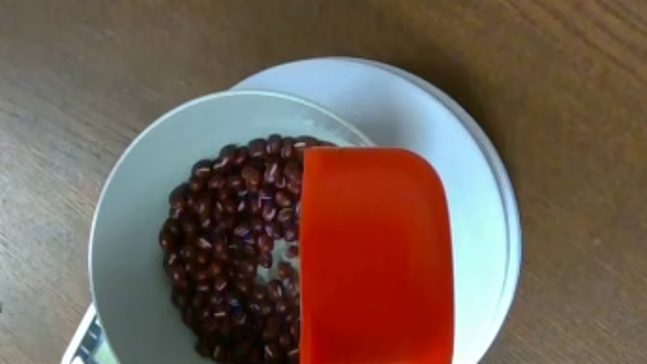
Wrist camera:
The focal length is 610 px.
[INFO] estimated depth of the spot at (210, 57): 11.5 inches
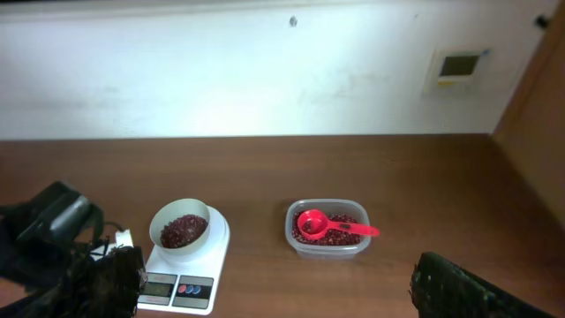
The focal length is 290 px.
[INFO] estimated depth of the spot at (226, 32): 27.3 inches
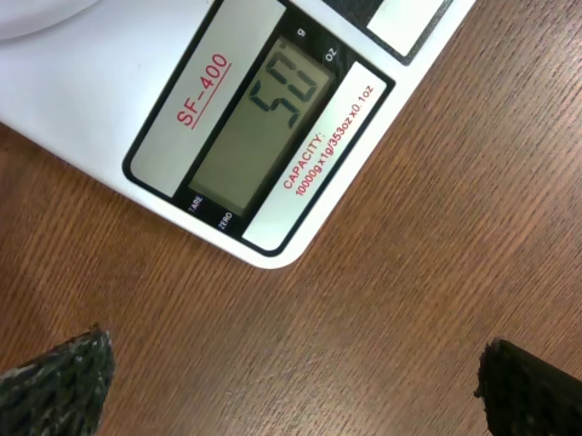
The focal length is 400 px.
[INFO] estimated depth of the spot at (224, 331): 6.1 inches
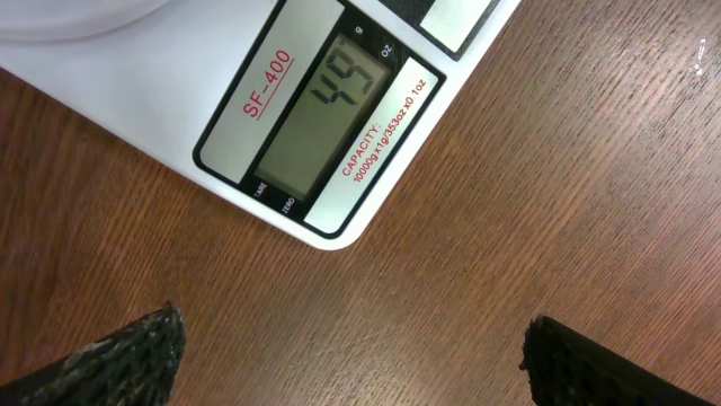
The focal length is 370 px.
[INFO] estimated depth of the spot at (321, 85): 4.5 inches
